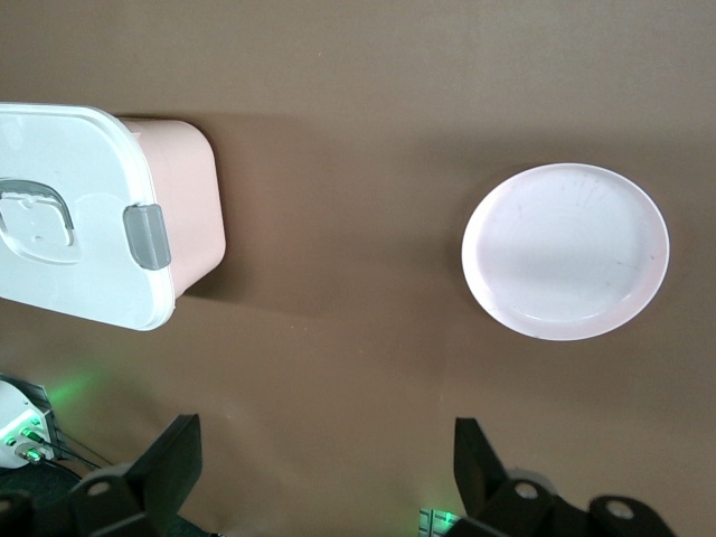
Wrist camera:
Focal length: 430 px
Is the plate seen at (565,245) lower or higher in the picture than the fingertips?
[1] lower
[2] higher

2

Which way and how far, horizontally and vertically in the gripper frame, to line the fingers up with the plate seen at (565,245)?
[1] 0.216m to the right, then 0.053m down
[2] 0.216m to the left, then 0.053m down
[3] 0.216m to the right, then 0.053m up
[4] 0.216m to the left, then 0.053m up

3

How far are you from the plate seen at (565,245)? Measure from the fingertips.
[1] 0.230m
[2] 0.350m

2

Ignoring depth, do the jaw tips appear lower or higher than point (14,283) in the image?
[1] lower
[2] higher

1

